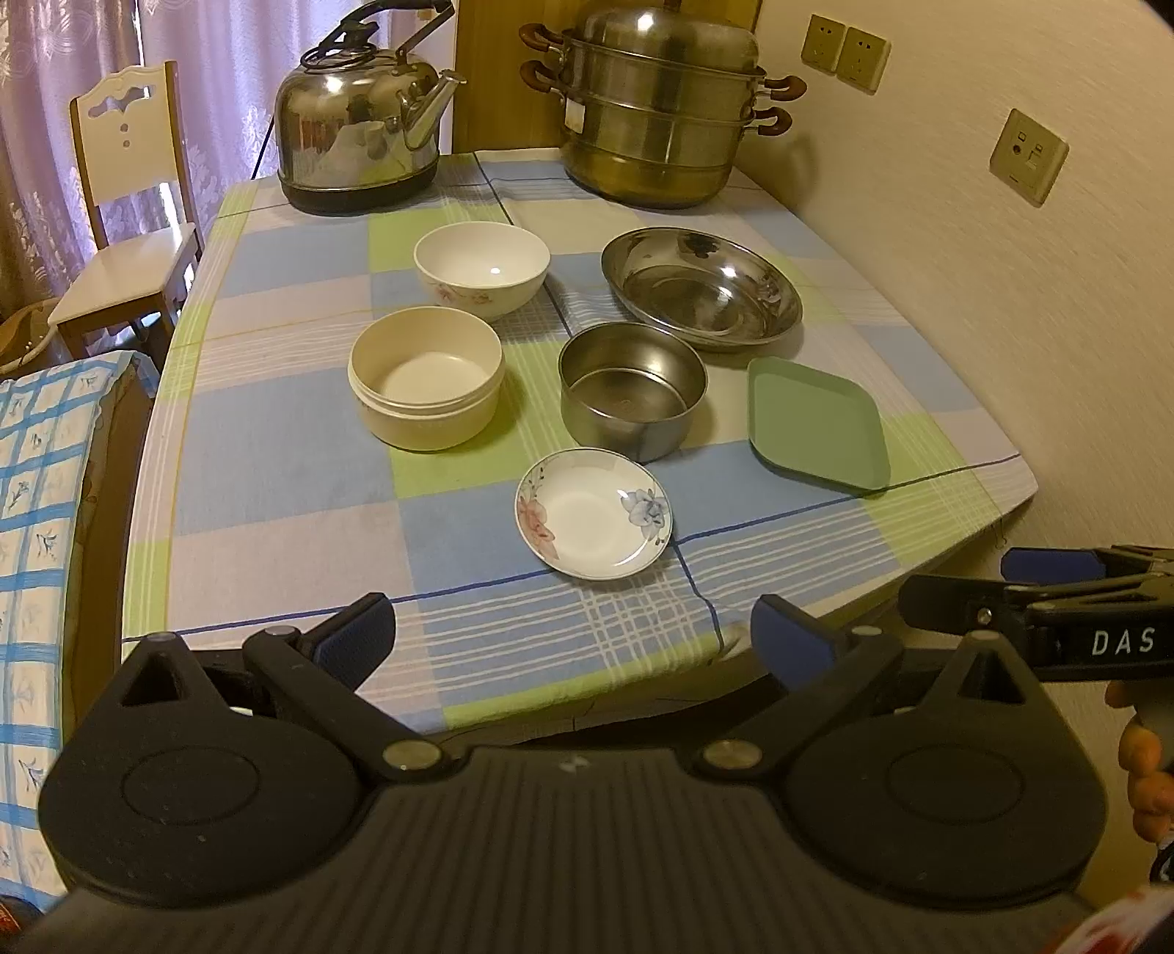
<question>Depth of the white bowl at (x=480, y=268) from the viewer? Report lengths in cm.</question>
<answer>49.7 centimetres</answer>
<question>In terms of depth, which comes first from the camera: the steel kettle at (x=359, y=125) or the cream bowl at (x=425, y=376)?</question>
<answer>The cream bowl</answer>
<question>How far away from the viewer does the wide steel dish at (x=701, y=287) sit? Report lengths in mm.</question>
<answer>560 millimetres</answer>
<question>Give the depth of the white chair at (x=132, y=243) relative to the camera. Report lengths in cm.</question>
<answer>112.8 centimetres</answer>
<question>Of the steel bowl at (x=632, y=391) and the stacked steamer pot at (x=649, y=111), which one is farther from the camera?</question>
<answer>The stacked steamer pot</answer>
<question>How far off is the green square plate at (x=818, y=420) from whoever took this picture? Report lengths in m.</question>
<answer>0.456 metres</answer>
